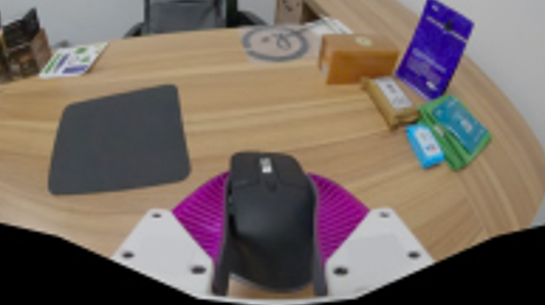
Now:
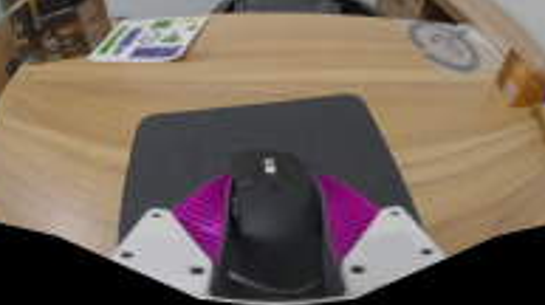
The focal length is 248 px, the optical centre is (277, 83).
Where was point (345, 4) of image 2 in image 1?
[233, 16]
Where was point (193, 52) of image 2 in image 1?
[95, 67]
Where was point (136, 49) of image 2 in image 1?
[66, 68]
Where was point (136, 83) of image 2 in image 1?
[64, 88]
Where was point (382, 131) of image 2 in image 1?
[182, 104]
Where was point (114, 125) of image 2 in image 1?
[52, 112]
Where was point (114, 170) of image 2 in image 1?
[51, 133]
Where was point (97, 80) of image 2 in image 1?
[44, 89]
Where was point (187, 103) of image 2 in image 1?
[86, 96]
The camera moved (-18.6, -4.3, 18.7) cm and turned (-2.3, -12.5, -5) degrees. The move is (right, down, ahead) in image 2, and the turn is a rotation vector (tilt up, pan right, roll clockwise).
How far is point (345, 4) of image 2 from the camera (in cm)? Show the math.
Match in image 1: (233, 16)
Lens distortion: too large to triangulate
Estimated depth ≈ 88.0 cm
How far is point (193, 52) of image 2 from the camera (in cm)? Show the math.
Match in image 1: (95, 67)
Lens distortion: too large to triangulate
Estimated depth ≈ 35.4 cm
